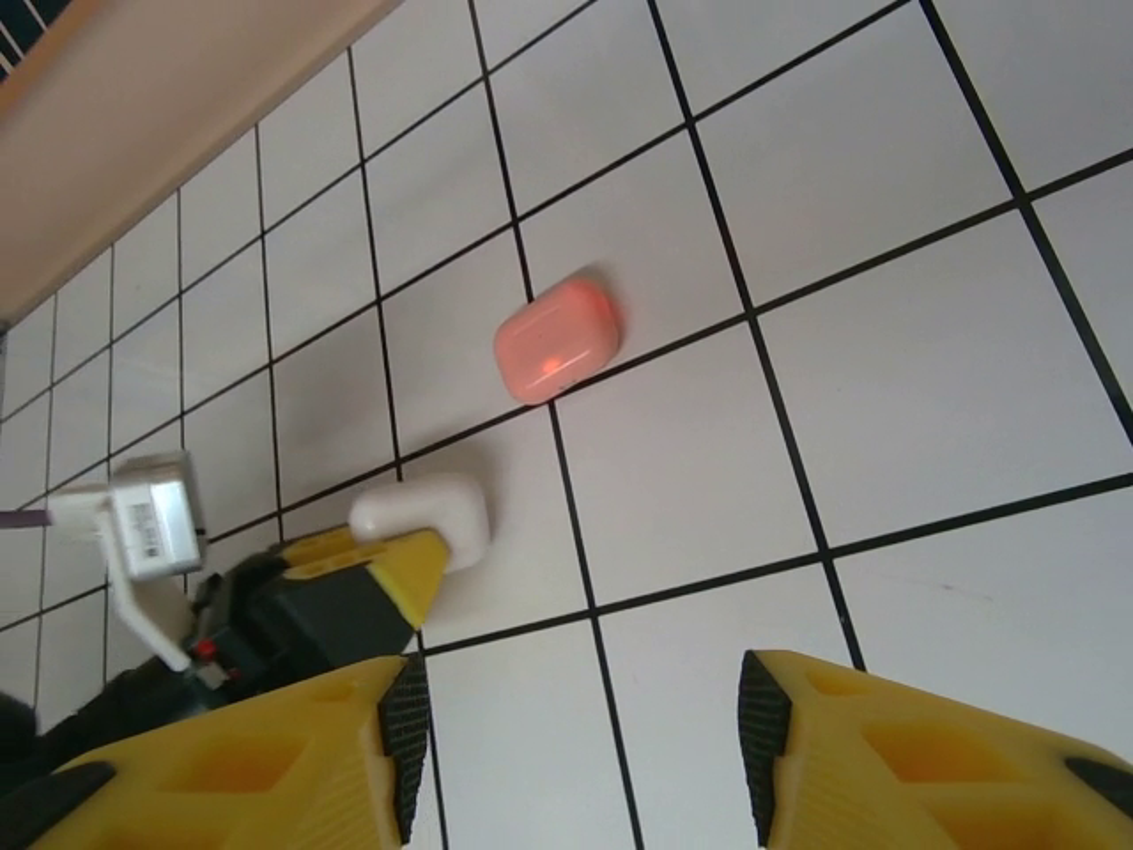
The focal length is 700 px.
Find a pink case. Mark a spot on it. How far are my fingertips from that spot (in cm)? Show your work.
Where the fingertips would meet: at (581, 690), depth ≈ 9.3 cm
Pink case: at (560, 337), depth ≈ 30.8 cm
Forward = object depth − fingertip depth = 30.8 − 9.3 = 21.5 cm
Right of the fingertips ≈ -0.5 cm
Down from the fingertips ≈ -7.6 cm
Distance = √(forward² + right² + down²) = √(21.5² + (-0.5)² + (-7.6)²) = 22.8 cm
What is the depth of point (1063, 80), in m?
0.241
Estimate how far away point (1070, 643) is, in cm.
21.2
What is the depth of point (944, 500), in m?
0.237
